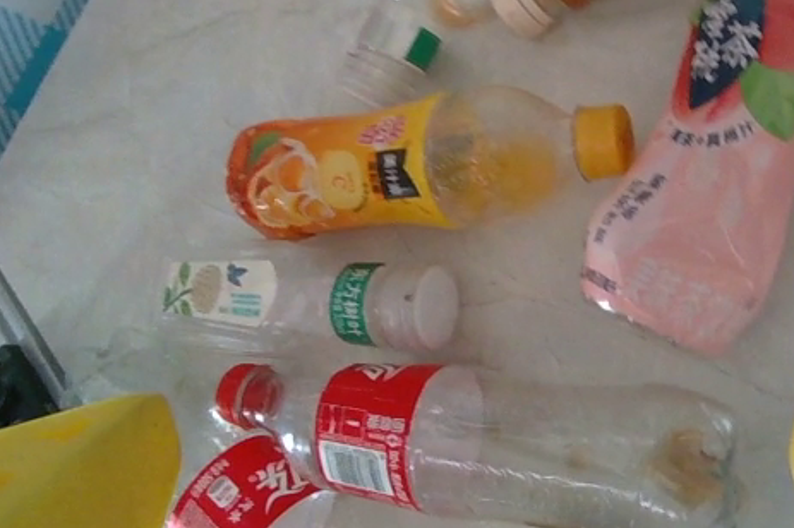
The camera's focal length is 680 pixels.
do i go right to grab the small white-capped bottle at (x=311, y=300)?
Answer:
No
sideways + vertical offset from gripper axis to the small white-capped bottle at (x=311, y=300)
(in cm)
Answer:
7.7 centimeters to the left; 11.7 centimeters down
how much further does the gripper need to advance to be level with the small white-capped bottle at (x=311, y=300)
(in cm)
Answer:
18.4 centimeters
